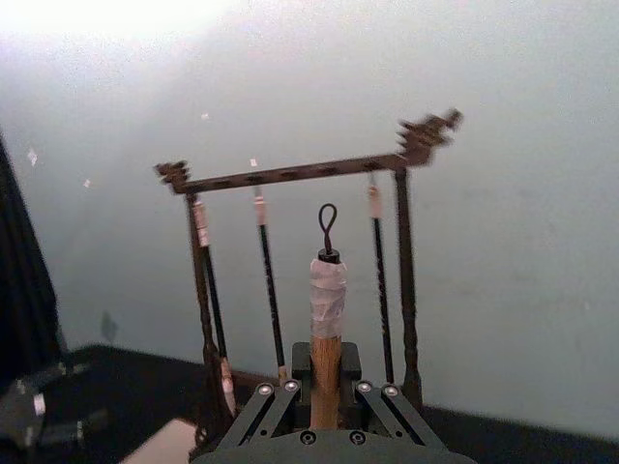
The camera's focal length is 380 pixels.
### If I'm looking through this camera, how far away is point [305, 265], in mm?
574

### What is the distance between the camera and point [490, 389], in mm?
479

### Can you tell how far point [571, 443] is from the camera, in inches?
16.6

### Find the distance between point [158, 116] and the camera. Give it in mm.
649

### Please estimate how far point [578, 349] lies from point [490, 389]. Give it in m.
0.113

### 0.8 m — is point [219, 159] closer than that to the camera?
Yes.

